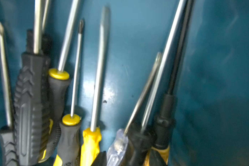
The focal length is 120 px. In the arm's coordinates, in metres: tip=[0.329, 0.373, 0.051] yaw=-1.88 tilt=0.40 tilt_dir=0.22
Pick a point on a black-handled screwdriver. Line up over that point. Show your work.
Black-handled screwdriver: at (133, 163)
Spot straight below the gripper: (128, 153)
Offset right in the picture ≈ 0.004 m
Offset up in the picture ≈ -0.007 m
Picture right, in the arm's axes = (cos(yaw), sin(yaw)) = (cos(-1.88), sin(-1.88)) = (-0.304, -0.953)
Picture up, in the arm's axes = (-sin(yaw), cos(yaw)) = (0.953, -0.304)
Move = offset right × picture right + offset up × picture up = 0.004 × (-0.304, -0.953) + (-0.007) × (0.953, -0.304) = (-0.008, -0.002) m
Target = tip + move = (0.329, 0.373) + (-0.008, -0.002) = (0.321, 0.371) m
Distance to move = √((-0.008)² + (-0.002)²) = 0.008 m
Lined up to begin with (within 0.02 m)? 0.008 < 0.02, so yes
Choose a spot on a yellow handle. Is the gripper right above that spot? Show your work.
Yellow handle: at (90, 147)
Spot straight below the gripper: (128, 153)
Offset right in the picture ≈ -0.038 m
Offset up in the picture ≈ -0.004 m
Picture right, in the arm's axes = (cos(yaw), sin(yaw)) = (cos(-1.88), sin(-1.88)) = (-0.304, -0.953)
Picture up, in the arm's axes = (-sin(yaw), cos(yaw)) = (0.953, -0.304)
Move = offset right × picture right + offset up × picture up = -0.038 × (-0.304, -0.953) + (-0.004) × (0.953, -0.304) = (0.008, 0.037) m
Target = tip + move = (0.329, 0.373) + (0.008, 0.037) = (0.337, 0.410) m
Distance to move = √(0.008² + 0.037²) = 0.038 m
Lined up (within 0.02 m)? 0.038 ≥ 0.02, so no
